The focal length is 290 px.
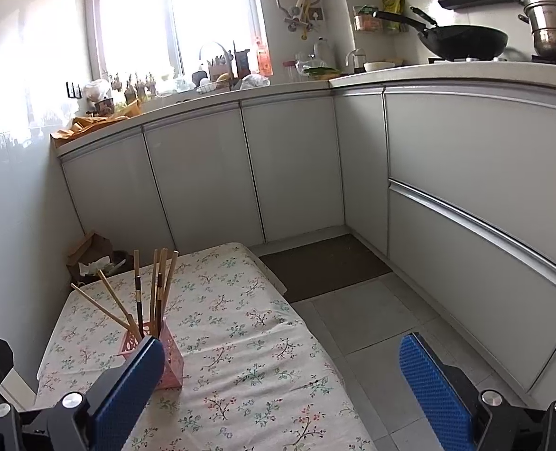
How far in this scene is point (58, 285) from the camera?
0.785 m

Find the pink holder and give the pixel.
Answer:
[171,361]

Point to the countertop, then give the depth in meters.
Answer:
[501,75], 0.382 meters

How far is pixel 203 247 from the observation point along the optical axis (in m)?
1.259

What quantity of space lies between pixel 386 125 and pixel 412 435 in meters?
0.892

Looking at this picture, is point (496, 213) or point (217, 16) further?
point (217, 16)

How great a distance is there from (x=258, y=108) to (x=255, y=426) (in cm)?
108.4

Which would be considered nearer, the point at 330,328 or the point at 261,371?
the point at 261,371

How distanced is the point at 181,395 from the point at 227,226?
90.6 centimetres

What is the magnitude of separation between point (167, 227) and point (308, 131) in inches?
28.35

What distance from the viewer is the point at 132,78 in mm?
1406

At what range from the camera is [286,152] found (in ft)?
3.971

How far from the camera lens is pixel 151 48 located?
1438 mm

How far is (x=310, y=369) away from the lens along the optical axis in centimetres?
41.2

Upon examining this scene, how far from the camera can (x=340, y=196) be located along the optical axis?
4.418 ft

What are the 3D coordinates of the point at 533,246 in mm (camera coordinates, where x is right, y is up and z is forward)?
(512, -24, 420)

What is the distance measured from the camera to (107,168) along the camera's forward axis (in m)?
1.032

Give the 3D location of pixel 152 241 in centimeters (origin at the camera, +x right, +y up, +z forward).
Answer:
(-54.5, -6.1, 118.6)

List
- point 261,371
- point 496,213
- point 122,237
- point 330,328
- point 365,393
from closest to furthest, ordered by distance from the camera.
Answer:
point 261,371 → point 496,213 → point 365,393 → point 330,328 → point 122,237
